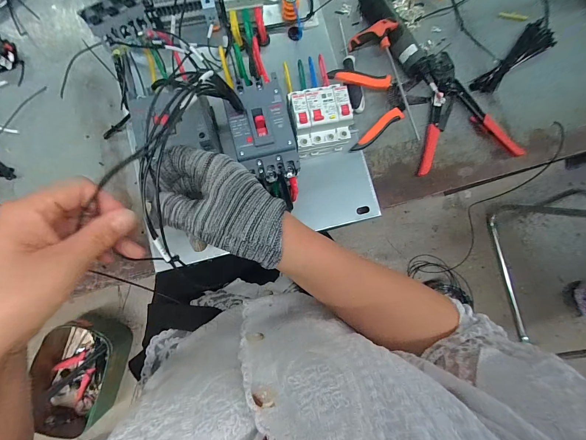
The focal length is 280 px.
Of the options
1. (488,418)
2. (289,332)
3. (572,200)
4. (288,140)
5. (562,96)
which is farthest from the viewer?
(572,200)

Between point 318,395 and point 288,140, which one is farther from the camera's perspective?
point 288,140

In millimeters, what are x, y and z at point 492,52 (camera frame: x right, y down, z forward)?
(338, -284, 480)

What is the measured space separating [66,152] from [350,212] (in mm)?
423

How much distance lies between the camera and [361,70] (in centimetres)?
44.1

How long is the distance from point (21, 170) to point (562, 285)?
6.110 ft

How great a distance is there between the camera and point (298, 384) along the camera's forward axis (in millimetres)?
185

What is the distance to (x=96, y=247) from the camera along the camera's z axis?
0.21m

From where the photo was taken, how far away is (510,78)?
461mm

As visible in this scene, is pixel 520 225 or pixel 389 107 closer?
pixel 389 107

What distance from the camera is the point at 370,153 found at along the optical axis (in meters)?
0.44

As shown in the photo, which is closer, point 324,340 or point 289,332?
point 324,340

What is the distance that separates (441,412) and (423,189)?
13.54 inches

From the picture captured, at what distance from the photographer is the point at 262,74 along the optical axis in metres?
0.39

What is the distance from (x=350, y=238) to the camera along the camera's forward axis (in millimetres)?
1138

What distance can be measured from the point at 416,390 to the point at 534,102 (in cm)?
58.6

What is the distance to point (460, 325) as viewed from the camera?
0.28m

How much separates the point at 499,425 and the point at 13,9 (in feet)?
2.47

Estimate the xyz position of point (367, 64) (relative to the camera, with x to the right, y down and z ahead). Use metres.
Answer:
(0.117, -0.244, 0.446)

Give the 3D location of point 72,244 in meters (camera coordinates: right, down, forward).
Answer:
(-0.153, 0.017, 0.197)

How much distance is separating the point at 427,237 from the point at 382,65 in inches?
34.81

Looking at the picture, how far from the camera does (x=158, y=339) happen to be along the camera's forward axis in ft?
1.27

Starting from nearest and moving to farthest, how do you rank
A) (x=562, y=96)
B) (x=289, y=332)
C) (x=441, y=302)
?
(x=289, y=332)
(x=441, y=302)
(x=562, y=96)
